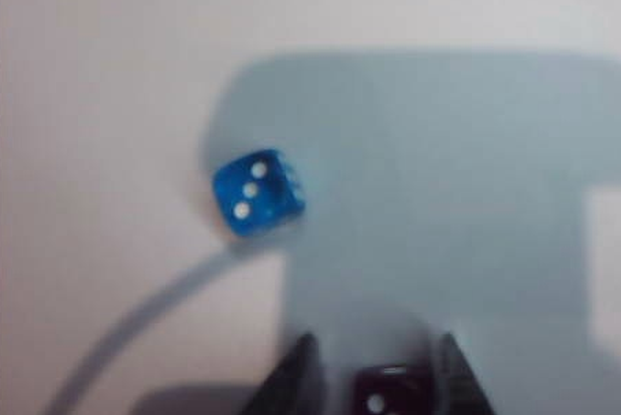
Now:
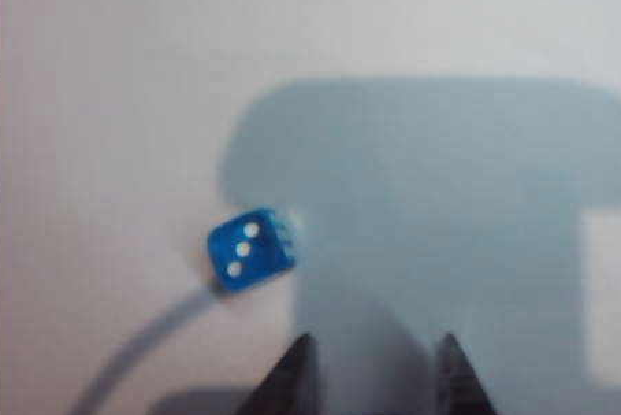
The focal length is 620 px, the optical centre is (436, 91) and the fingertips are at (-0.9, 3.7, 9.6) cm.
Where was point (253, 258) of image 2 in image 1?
[261, 200]
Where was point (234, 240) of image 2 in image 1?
[241, 180]
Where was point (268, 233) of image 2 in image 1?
[277, 174]
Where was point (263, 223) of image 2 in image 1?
[271, 164]
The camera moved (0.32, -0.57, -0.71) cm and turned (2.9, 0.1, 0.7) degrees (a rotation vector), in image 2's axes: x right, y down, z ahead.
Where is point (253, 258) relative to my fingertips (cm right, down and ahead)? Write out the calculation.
Same point in image 1: (261, 200)
Lens distortion: small
Without the rotation = (261, 200) rotated by (-2.9, -0.1, -0.7) degrees = (260, 235)
Parallax in y = 235 - 258 = -23 px
Pixels from centre = 235 - 91 = 144 px
Depth = (focal length * move down - pixels from centre * move ahead) / parallax = (620 * (-0.57) - 144 * (-0.71)) / (-23) = (-353.4 - (-102.24)) / (-23) = -251.16 / (-23) = 10.9 cm
Right of the camera = (x - centre x) * depth / focal length = (253 - 436) * 10.9 / 620 = -3.2 cm
Down from the camera = (y - centre y) * depth / focal length = (258 - 91) * 10.9 / 620 = 2.9 cm
From the fingertips = (right, down, depth) - fingertips = (-3.2, 2.9, 10.9) - (-0.9, 3.7, 9.6) = (-2.3, -0.8, 1.3) cm
Would closing now pinch that exact spot? no
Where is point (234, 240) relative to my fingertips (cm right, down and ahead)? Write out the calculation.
Same point in image 1: (241, 180)
Lens distortion: small
Without the rotation = (241, 180) rotated by (-2.9, -0.1, -0.7) degrees = (239, 215)
Parallax in y = 215 - 240 = -25 px
Pixels from centre = 215 - 91 = 124 px
Depth = (focal length * move down - pixels from centre * move ahead) / parallax = (620 * (-0.57) - 124 * (-0.71)) / (-25) = (-353.4 - (-88.04)) / (-25) = -265.36 / (-25) = 10.6 cm
Right of the camera = (x - centre x) * depth / focal length = (234 - 436) * 10.6 / 620 = -3.5 cm
Down from the camera = (y - centre y) * depth / focal length = (240 - 91) * 10.6 / 620 = 2.5 cm
From the fingertips = (right, down, depth) - fingertips = (-3.5, 2.5, 10.6) - (-0.9, 3.7, 9.6) = (-2.6, -1.2, 1.0) cm
Would closing now pinch that exact spot? maybe
